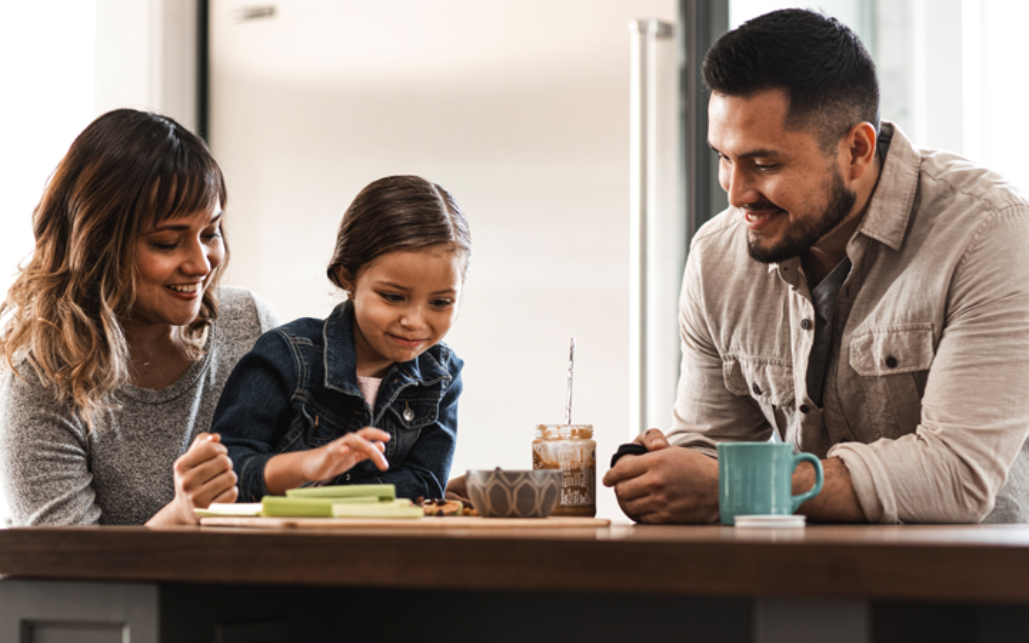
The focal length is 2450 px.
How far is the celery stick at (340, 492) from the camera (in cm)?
297.5
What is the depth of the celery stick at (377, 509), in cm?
294.7
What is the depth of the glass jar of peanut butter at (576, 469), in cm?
317.3
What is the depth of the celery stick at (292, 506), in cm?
293.0
